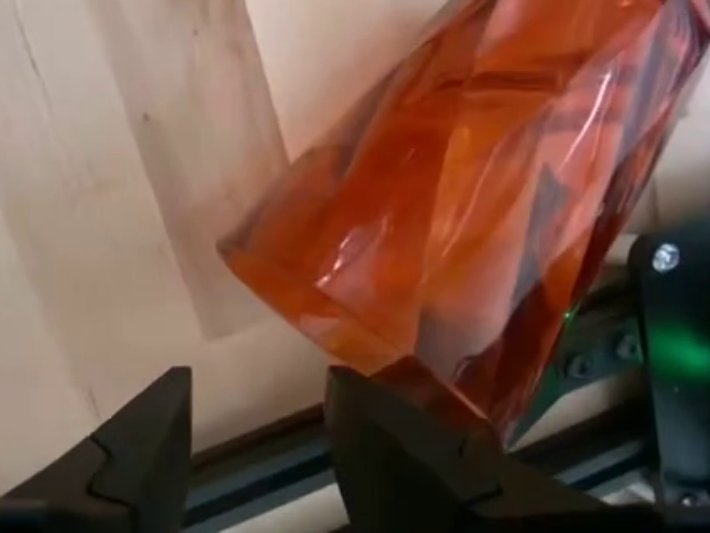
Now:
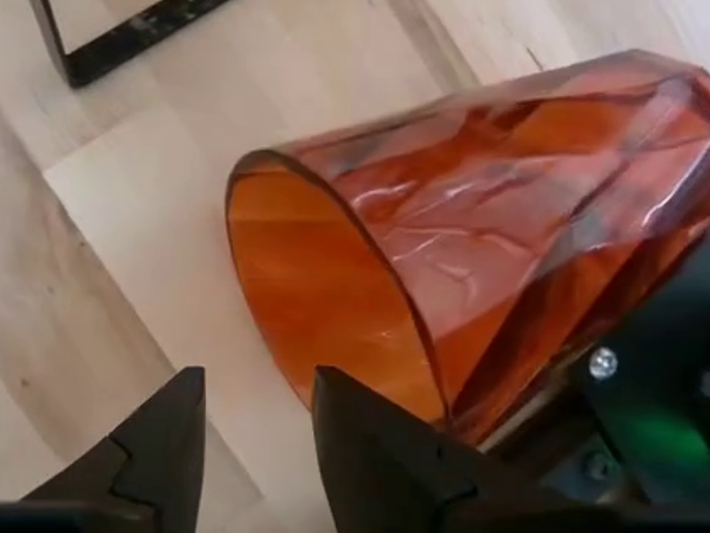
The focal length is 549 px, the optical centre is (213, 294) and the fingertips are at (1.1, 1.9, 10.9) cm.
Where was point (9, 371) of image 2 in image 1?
[135, 103]
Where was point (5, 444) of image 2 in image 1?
[111, 171]
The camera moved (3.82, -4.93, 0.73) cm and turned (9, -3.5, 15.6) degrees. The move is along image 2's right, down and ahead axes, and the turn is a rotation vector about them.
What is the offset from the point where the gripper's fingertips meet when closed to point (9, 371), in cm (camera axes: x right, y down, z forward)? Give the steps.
In image 1: (135, 103)
Lens distortion: small
With the camera's turn undone = (135, 103) rotated by (-9, 3.5, -15.6) degrees = (136, 218)
Shift in y = 218 − 371 = -153 px
Pixels from centre = 218 − 294 = -76 px
Depth = (focal length × move down − pixels from centre × move ahead) ÷ shift = (549 × (-4.93) − (-76) × 0.73) ÷ (-153) = (-2706.57 − (-55.48)) ÷ (-153) = -2651.09 ÷ (-153) = 17.3 cm
Right of the camera = (x − centre x) × depth ÷ focal length = (9 − 213) × 17.3 ÷ 549 = -6.4 cm
Down from the camera = (y − centre y) × depth ÷ focal length = (371 − 294) × 17.3 ÷ 549 = 2.4 cm
Offset = (right, down, depth) − fingertips = (-6.4, 2.4, 17.3) − (1.1, 1.9, 10.9) = (-7.5, 0.5, 6.4) cm
Would closing now pinch that exact spot? no
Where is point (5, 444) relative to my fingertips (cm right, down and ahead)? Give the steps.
In image 1: (111, 171)
Lens distortion: small
With the camera's turn undone = (111, 171) rotated by (-9, 3.5, -15.6) degrees = (130, 285)
Shift in y = 285 − 444 = -159 px
Pixels from centre = 285 − 294 = -9 px
Depth = (focal length × move down − pixels from centre × move ahead) ÷ shift = (549 × (-4.93) − (-9) × 0.73) ÷ (-159) = (-2706.57 − (-6.57)) ÷ (-159) = -2700 ÷ (-159) = 17.0 cm
Right of the camera = (x − centre x) × depth ÷ focal length = (5 − 213) × 17.0 ÷ 549 = -6.4 cm
Down from the camera = (y − centre y) × depth ÷ focal length = (444 − 294) × 17.0 ÷ 549 = 4.6 cm
Offset = (right, down, depth) − fingertips = (-6.4, 4.6, 17.0) − (1.1, 1.9, 10.9) = (-7.5, 2.7, 6.1) cm
Would closing now pinch that exact spot? no
